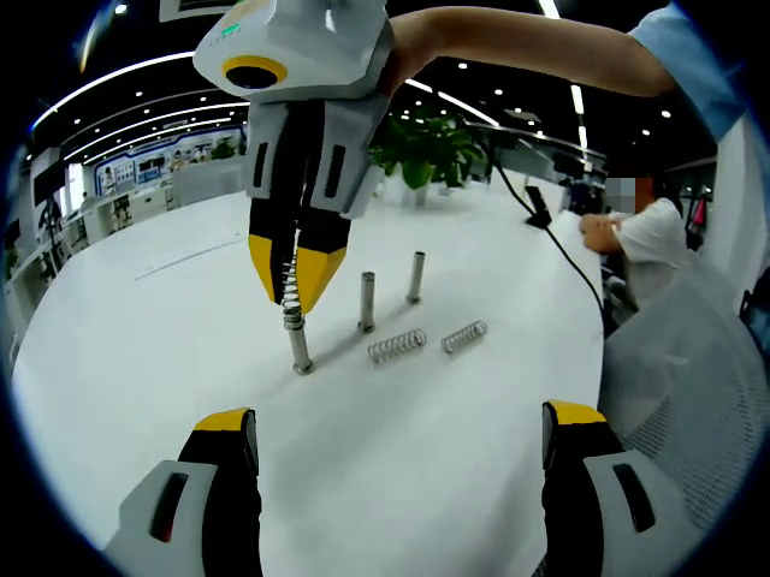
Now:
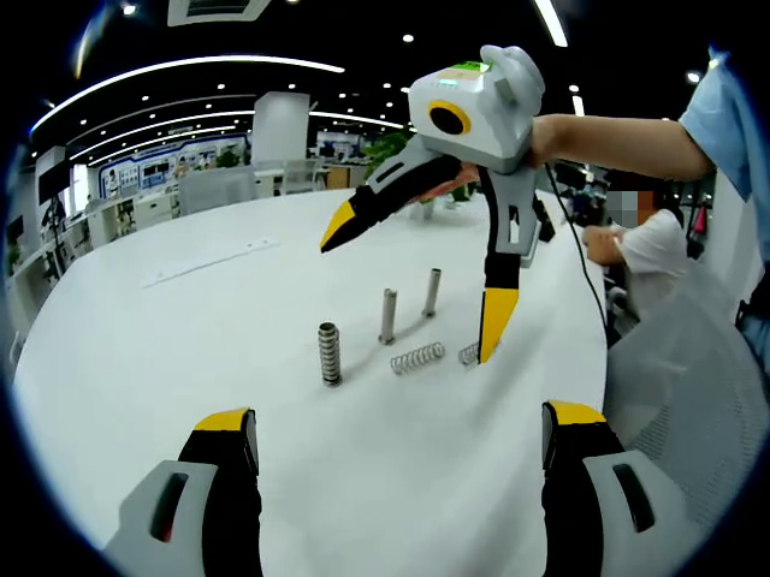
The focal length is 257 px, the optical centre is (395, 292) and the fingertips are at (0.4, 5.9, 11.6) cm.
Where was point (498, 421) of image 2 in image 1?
[487, 414]
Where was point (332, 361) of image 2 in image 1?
[303, 347]
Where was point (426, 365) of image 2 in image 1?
[406, 353]
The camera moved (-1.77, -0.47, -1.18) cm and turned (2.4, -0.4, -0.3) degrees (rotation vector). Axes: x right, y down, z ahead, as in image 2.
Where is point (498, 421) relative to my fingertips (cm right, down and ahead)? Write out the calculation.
Same point in image 1: (487, 414)
Lens distortion: too large to triangulate
Depth by eye ~ 18.0 cm
Right of the camera ~ 8.5 cm
Down from the camera ~ 10.6 cm
From the fingertips = (right, down, depth) - fingertips = (8.5, 10.6, 18.0) - (0.4, 5.9, 11.6) = (8.1, 4.7, 6.4) cm
Would closing now pinch that exact spot? no
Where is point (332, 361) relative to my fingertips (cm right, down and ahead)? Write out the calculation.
Same point in image 1: (303, 347)
Lens distortion: too large to triangulate
Depth by eye ~ 19.0 cm
Right of the camera ~ -4.9 cm
Down from the camera ~ 5.3 cm
From the fingertips = (right, down, depth) - fingertips = (-4.9, 5.3, 19.0) - (0.4, 5.9, 11.6) = (-5.3, -0.6, 7.4) cm
Would closing now pinch that exact spot? no
